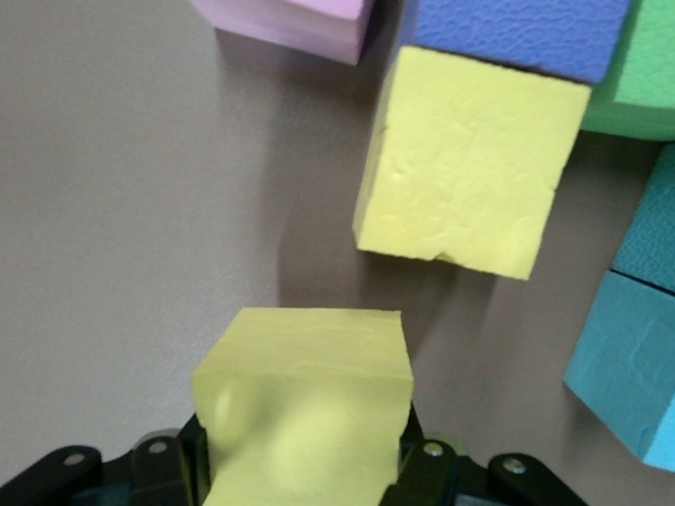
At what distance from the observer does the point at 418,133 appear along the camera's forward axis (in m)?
0.131

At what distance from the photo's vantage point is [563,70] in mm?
124

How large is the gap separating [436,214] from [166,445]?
0.102 meters

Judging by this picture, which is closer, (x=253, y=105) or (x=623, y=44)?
(x=623, y=44)

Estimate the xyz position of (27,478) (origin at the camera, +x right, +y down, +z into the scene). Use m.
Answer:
(-0.072, 0.052, 0.098)

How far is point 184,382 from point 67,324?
6.4cm

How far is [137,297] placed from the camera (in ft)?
0.673

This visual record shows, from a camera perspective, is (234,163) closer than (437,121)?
No

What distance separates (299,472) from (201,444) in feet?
0.097

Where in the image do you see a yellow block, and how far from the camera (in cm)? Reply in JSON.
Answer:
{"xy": [306, 404], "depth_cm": 11.9}

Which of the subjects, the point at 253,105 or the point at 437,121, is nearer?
the point at 437,121

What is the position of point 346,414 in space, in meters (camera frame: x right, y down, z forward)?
(0.002, 0.045, 0.119)

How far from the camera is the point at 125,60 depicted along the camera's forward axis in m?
0.182

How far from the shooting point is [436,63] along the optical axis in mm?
126

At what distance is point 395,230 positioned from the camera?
0.450ft

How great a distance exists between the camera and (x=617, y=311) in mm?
184

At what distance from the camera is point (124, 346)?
21.1cm

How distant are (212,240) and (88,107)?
7.8 cm
